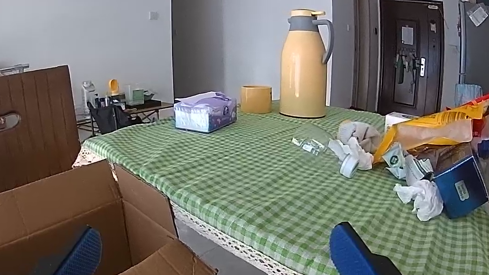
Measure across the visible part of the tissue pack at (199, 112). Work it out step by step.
True span ~ 14.7 cm
Opposite edges: (175, 115), (235, 110)
Span in pixels = sqrt((235 - 175)**2 + (115 - 110)**2) = 60 px
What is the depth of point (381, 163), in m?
0.425
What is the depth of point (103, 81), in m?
2.464
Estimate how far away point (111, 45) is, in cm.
243.4
